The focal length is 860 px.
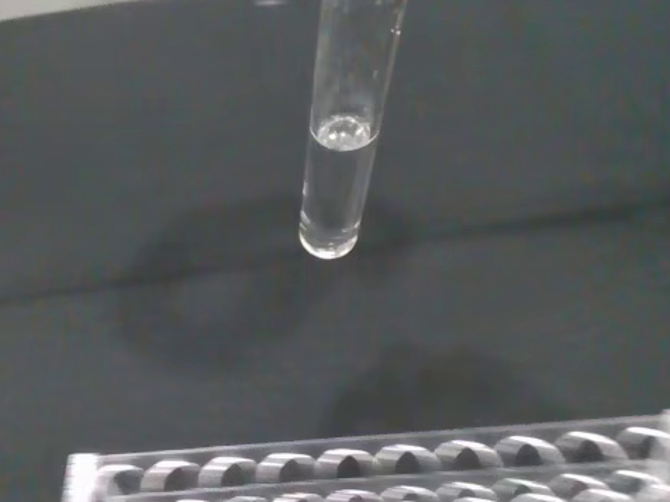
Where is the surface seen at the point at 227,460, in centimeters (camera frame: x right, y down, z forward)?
(-4.6, 9.0, 36.7)

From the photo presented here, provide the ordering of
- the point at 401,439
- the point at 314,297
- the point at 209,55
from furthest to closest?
1. the point at 209,55
2. the point at 314,297
3. the point at 401,439

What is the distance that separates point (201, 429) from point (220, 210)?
163 millimetres

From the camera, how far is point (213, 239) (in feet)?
1.77

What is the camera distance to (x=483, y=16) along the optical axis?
68.5cm

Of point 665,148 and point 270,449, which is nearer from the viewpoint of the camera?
point 270,449

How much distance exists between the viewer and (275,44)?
68.1 cm

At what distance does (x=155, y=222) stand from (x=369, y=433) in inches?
8.14

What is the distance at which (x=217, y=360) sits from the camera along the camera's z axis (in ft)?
1.56

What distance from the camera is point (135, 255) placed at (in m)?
0.53

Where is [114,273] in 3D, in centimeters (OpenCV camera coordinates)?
(-13.6, 1.4, 52.5)

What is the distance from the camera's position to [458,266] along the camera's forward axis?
0.51 meters

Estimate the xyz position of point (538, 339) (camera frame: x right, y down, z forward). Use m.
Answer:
(0.109, 0.048, 0.469)

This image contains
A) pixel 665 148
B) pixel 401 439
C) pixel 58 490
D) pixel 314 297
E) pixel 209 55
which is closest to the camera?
pixel 401 439

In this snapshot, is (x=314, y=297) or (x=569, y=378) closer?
(x=569, y=378)

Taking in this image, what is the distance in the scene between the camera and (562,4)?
2.254 ft

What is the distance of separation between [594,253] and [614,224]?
2.8 centimetres

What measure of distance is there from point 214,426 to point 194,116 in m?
0.27

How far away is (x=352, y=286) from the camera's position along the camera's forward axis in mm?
504

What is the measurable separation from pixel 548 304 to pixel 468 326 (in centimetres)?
4.7

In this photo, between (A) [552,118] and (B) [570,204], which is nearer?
(B) [570,204]

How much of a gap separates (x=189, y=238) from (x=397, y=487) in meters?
0.23

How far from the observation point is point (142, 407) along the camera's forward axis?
45.7 cm
